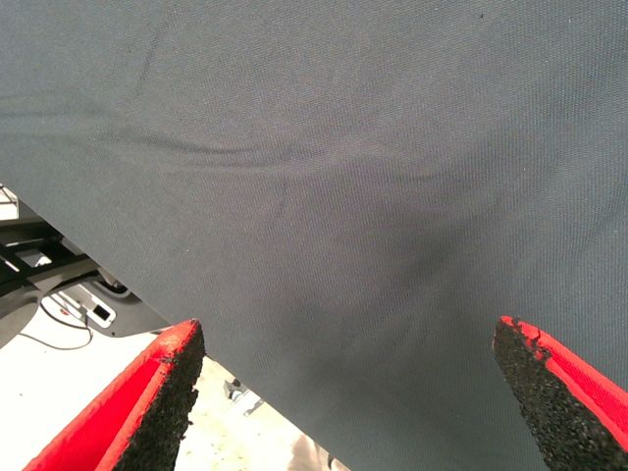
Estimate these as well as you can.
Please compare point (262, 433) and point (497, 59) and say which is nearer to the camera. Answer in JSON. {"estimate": "point (497, 59)"}
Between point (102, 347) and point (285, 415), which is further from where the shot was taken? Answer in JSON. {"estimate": "point (102, 347)"}
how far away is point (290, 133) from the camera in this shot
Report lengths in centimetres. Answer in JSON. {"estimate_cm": 15.7}
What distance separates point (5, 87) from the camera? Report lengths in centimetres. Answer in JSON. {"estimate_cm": 16.7}
